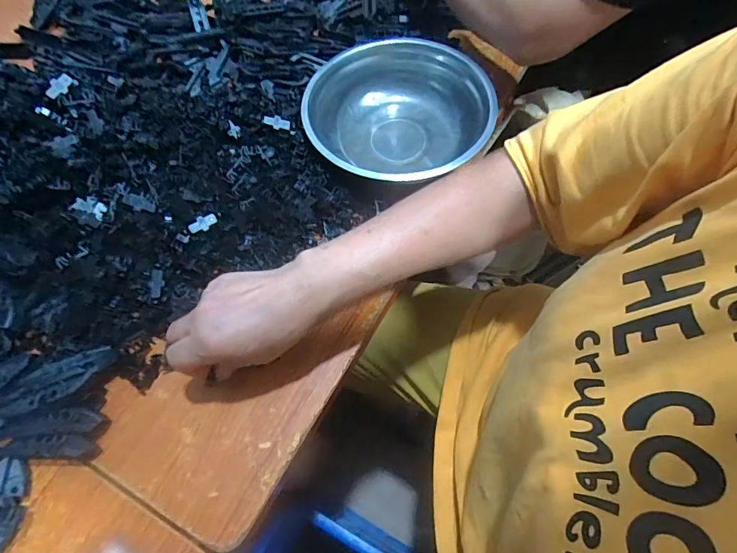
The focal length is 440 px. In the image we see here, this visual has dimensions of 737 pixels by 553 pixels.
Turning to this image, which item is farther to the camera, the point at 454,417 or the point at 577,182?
the point at 454,417

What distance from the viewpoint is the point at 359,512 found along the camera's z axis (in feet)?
2.82

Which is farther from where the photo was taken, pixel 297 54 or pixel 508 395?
pixel 297 54

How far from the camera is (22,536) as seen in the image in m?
0.36

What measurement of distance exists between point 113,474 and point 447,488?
31.4 centimetres

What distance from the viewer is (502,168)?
0.34 meters

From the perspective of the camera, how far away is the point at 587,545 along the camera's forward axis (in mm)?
229

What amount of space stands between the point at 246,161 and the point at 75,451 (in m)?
0.30

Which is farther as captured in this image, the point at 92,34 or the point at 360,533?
the point at 360,533

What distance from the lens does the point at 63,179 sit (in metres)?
0.40

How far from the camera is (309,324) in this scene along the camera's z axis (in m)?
0.34

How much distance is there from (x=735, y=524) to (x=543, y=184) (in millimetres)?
231

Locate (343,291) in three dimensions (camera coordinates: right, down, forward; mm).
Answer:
(-19, 12, 344)

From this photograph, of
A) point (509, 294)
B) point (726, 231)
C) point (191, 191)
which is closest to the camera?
point (726, 231)

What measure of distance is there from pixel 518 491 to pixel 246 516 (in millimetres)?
213

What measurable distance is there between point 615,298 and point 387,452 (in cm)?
73.7

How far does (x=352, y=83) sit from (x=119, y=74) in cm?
29.2

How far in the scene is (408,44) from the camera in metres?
0.52

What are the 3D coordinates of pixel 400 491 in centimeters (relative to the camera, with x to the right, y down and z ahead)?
(6.6, 43.3, 88.5)

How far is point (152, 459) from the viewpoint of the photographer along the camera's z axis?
381 millimetres

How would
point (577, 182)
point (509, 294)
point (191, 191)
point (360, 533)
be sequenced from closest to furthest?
point (577, 182), point (191, 191), point (509, 294), point (360, 533)

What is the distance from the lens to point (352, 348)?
0.42m

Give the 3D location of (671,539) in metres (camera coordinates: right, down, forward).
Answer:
(0.139, 0.121, 0.196)
